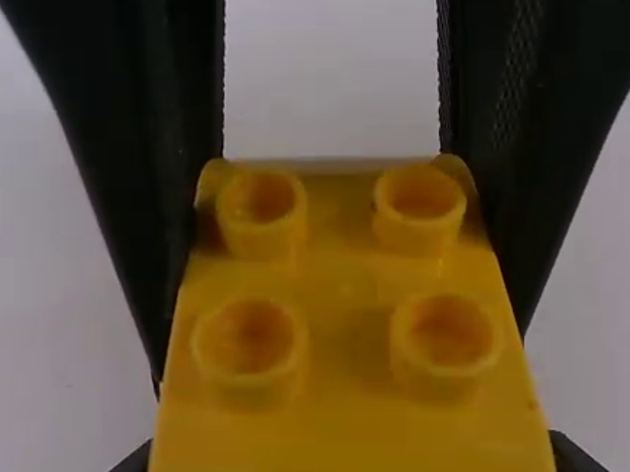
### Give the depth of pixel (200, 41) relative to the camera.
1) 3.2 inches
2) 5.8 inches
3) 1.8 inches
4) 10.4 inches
1)

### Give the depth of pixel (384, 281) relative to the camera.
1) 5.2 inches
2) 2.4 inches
2)

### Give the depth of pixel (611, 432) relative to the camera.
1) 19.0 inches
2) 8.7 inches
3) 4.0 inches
3)

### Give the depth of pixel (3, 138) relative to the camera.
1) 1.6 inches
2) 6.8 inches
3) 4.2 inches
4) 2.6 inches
2)

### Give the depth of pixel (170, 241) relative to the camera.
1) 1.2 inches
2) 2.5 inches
2)

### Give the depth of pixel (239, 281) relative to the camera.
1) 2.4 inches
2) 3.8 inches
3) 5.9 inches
1)

